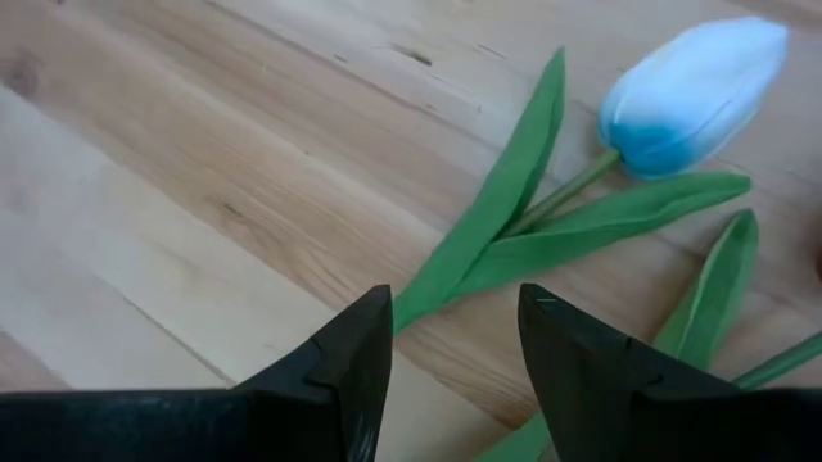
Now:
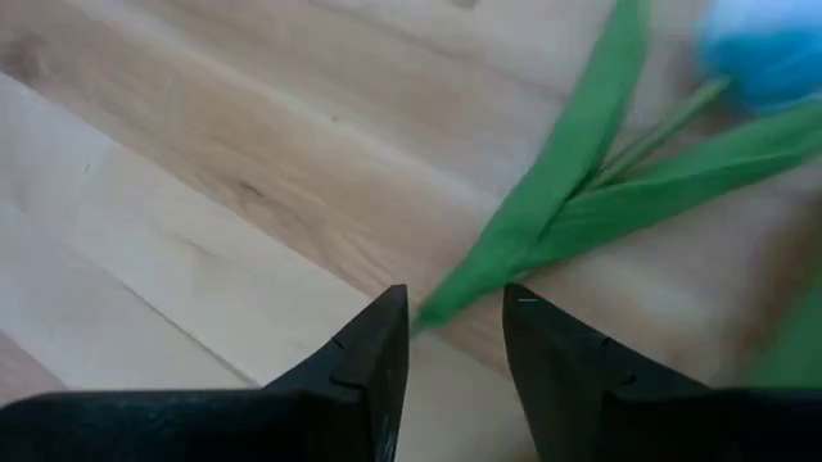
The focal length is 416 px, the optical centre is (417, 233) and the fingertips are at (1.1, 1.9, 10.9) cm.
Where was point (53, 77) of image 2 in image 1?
[51, 94]
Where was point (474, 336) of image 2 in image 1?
[419, 348]
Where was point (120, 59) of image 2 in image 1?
[115, 83]
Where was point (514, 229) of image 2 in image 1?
[452, 260]
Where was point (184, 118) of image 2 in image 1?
[173, 141]
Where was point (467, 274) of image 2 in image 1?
[413, 295]
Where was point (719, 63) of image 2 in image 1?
[611, 139]
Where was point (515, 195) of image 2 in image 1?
[456, 231]
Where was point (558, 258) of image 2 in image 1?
[484, 290]
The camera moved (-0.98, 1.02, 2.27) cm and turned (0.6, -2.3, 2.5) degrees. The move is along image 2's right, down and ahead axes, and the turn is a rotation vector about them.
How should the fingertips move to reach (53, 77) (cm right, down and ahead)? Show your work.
Same point in image 1: (51, 94)
Lens distortion: small
Without the rotation = (51, 94) rotated by (-0.6, 2.3, -2.5) degrees = (75, 119)
Disparity in y = 119 − 77 = 42 px
Pixels from centre = 119 − 233 = -114 px
Depth = (focal length × move down − pixels from centre × move ahead) / disparity = (416 × 1.02 − (-114) × 2.27) / 42 = (424.32 − (-258.78)) / 42 = 683.1 / 42 = 16.3 cm
Right of the camera ≈ -14.5 cm
Down from the camera ≈ -6.2 cm
Offset = (right, down, depth) − fingertips = (-14.5, -6.2, 16.3) − (1.1, 1.9, 10.9) = (-15.6, -8.1, 5.4) cm
Is that point where the fingertips would close? no
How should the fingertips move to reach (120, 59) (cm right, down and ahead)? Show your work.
Same point in image 1: (115, 83)
Lens distortion: small
Without the rotation = (115, 83) rotated by (-0.6, 2.3, -2.5) degrees = (135, 105)
Disparity in y = 105 − 59 = 46 px
Pixels from centre = 105 − 233 = -128 px
Depth = (focal length × move down − pixels from centre × move ahead) / disparity = (416 × 1.02 − (-128) × 2.27) / 46 = (424.32 − (-290.56)) / 46 = 714.88 / 46 = 15.5 cm
Right of the camera ≈ -11.3 cm
Down from the camera ≈ -6.6 cm
Offset = (right, down, depth) − fingertips = (-11.3, -6.6, 15.5) − (1.1, 1.9, 10.9) = (-12.4, -8.5, 4.6) cm
Is that point where the fingertips would close? no
